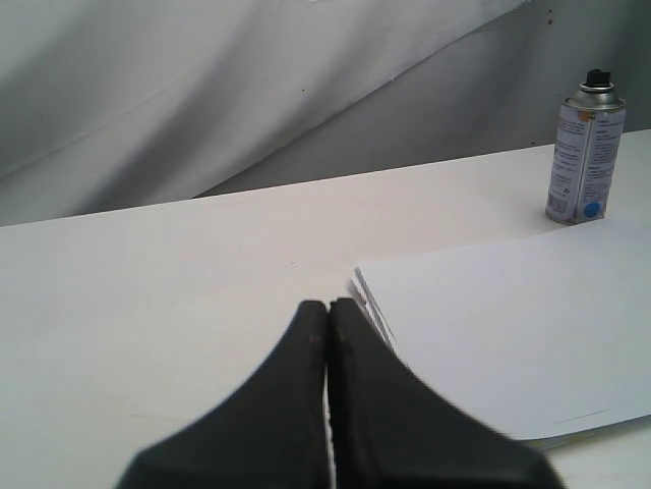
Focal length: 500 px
Given the gripper's current pointing direction, how far ahead of the fingertips is the paper at (510,326)?
25.7 centimeters or so.
By how much, and which way, is the paper at (510,326) off to the side of the gripper?
For the paper at (510,326): 15.1 centimeters to the right.
